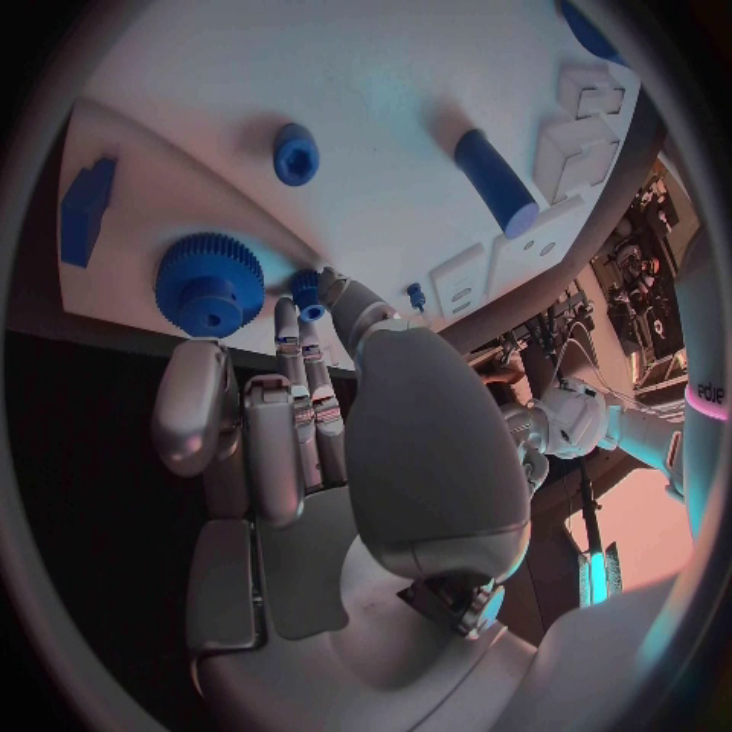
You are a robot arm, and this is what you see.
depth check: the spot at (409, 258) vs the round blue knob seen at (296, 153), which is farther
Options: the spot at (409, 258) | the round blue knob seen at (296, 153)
the spot at (409, 258)
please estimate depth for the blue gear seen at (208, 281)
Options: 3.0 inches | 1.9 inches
3.0 inches
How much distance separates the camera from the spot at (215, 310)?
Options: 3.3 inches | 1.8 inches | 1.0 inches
3.3 inches
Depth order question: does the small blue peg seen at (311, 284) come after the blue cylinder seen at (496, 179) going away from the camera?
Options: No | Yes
Yes
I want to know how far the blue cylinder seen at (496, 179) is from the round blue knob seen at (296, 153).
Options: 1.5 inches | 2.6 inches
2.6 inches
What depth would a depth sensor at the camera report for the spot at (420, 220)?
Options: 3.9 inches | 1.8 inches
3.9 inches
